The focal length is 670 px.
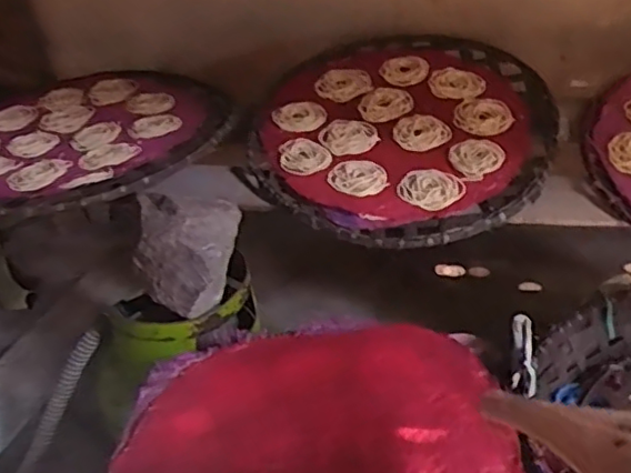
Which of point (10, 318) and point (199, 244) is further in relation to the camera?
point (10, 318)

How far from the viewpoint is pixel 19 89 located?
1118 millimetres

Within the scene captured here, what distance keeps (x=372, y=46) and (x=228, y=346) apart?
1.756 feet

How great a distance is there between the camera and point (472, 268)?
1.256m

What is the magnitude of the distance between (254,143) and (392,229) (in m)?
0.223

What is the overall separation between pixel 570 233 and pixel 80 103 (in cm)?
86.8

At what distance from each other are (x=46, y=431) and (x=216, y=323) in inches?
10.72

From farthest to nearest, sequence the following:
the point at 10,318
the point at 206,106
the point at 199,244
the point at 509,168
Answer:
1. the point at 10,318
2. the point at 206,106
3. the point at 509,168
4. the point at 199,244

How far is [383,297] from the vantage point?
50.31 inches

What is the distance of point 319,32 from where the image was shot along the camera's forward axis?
1419 millimetres

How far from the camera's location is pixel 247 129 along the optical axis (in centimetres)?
91.5

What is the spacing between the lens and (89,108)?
1.013m

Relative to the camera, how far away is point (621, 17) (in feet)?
3.550

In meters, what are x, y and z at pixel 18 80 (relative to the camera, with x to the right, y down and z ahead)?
(-0.496, -0.261, 1.127)

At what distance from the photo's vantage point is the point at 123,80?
1.065m

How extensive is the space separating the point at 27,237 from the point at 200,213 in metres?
0.888

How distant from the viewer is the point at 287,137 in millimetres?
901

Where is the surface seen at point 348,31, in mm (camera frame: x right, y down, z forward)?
(69, -432, 1423)

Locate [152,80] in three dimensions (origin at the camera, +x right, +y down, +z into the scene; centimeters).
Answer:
(-25.7, -24.7, 106.8)

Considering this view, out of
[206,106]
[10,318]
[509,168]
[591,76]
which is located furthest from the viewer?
[10,318]

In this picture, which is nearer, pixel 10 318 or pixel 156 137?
pixel 156 137

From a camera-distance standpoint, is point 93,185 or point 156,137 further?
point 156,137

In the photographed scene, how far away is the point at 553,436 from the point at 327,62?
27.80 inches
